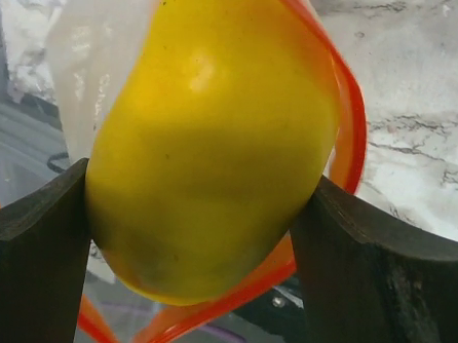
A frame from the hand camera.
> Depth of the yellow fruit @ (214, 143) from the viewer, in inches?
3.5
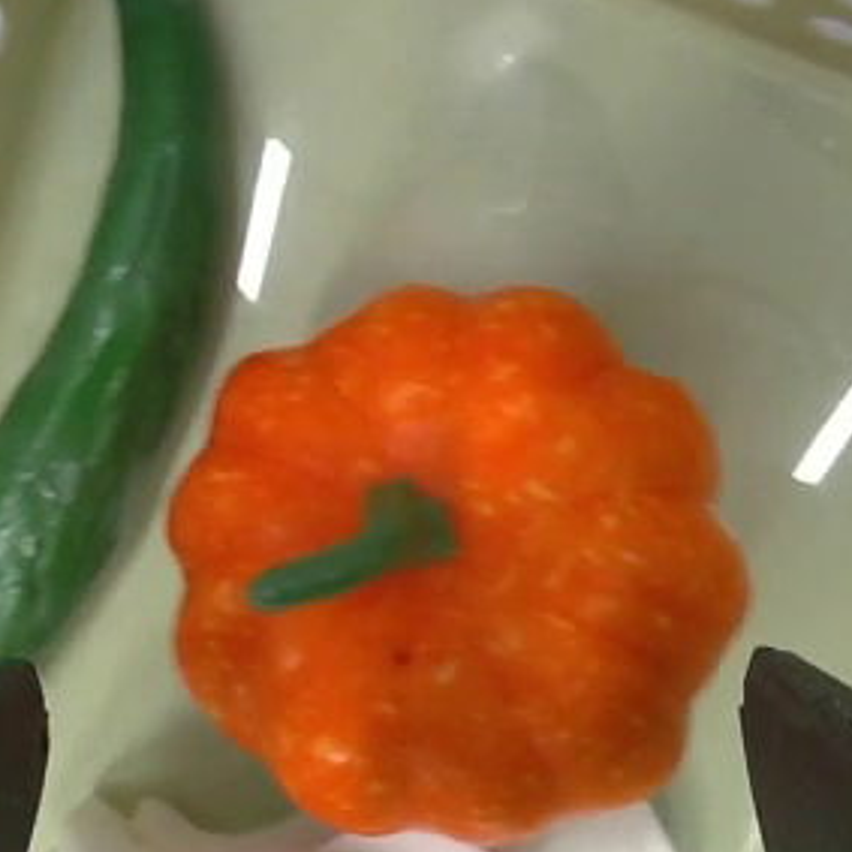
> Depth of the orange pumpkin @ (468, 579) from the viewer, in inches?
5.9
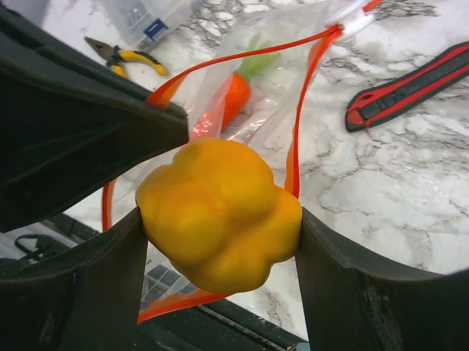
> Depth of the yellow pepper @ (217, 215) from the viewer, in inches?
4.2
